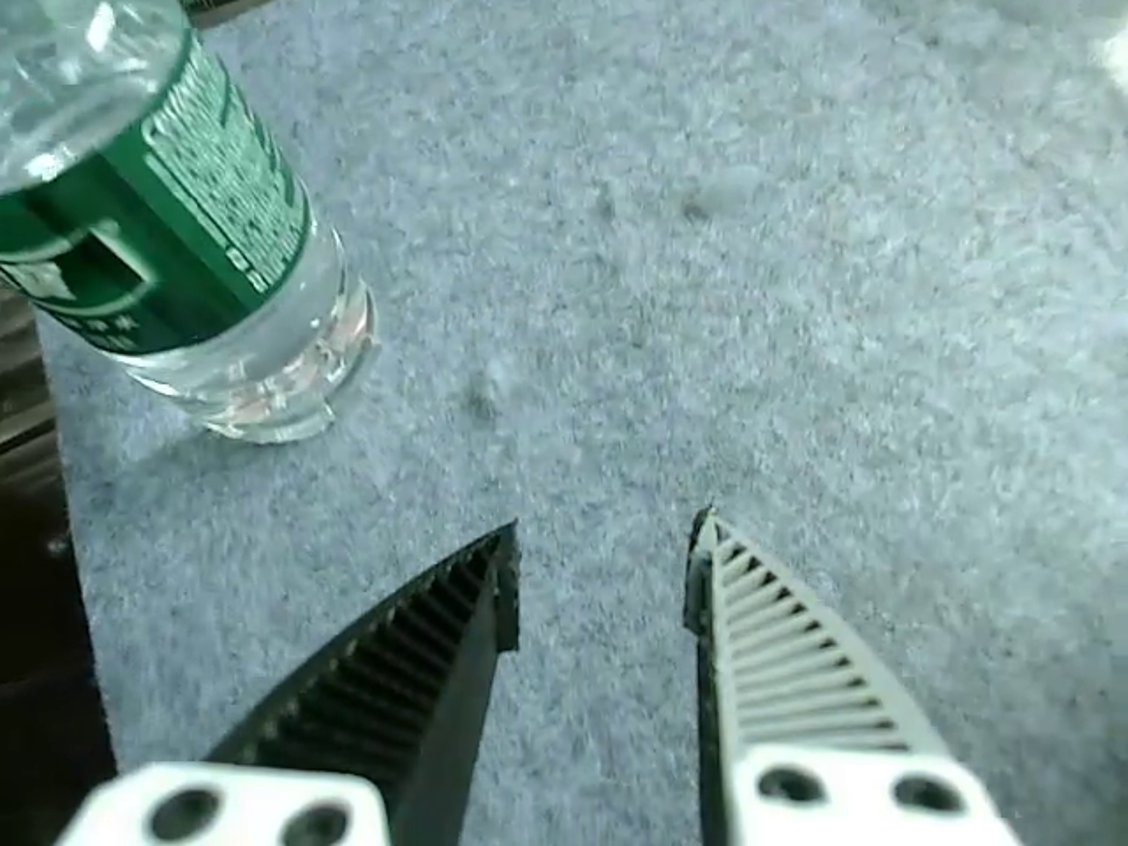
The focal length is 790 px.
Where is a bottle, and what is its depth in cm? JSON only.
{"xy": [196, 231], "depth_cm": 15.3}
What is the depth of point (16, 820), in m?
0.20
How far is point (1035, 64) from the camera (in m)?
0.26
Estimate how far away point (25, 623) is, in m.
0.22
